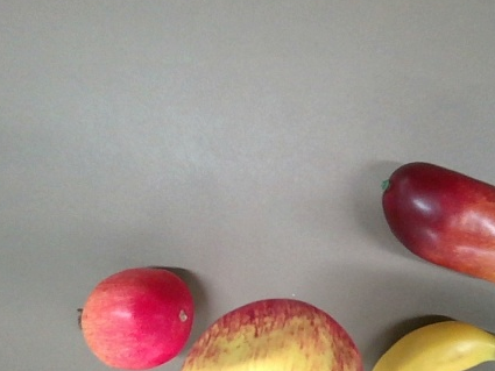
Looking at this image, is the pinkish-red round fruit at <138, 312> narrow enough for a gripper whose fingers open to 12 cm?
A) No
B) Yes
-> B
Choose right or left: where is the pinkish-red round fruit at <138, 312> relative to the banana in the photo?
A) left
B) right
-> A
